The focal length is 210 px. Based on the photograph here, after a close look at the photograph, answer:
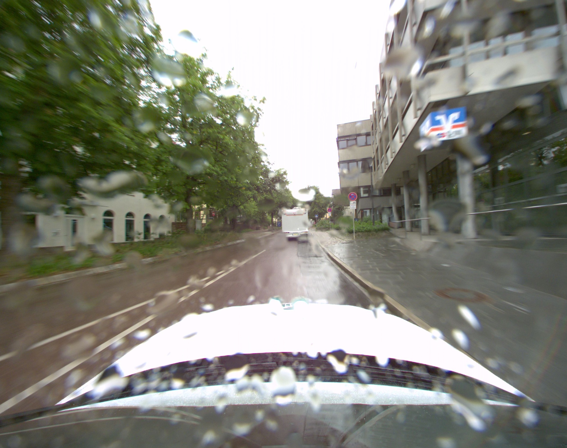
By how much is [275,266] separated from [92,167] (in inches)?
379

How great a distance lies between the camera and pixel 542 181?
736 centimetres

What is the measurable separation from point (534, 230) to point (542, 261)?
18.5 ft

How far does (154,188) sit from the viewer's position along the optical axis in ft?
31.3

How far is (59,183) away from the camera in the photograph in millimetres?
7848

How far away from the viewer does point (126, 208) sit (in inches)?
676

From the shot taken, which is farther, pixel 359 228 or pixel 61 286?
pixel 359 228

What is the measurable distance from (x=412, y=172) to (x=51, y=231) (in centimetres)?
2543

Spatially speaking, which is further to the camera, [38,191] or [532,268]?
[38,191]

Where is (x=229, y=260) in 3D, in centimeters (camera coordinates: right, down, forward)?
(-232, 150, 844)

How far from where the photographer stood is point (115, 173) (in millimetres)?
8928

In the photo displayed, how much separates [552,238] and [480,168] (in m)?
5.06

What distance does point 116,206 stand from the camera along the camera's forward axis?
16448mm

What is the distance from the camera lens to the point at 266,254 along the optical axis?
32.7 feet

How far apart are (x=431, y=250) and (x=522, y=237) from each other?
2848mm

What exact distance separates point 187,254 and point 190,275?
550 cm

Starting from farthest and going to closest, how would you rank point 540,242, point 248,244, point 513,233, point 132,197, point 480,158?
point 132,197
point 248,244
point 480,158
point 513,233
point 540,242

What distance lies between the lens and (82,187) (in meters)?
9.05

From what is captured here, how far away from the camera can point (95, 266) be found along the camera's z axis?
7425mm

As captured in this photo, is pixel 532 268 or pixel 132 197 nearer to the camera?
pixel 532 268

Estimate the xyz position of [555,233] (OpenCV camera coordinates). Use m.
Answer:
(8.74, 0.33, 6.92)

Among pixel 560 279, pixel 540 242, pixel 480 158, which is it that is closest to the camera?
pixel 560 279

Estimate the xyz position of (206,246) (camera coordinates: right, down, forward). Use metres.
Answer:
(-5.07, 1.48, 13.27)
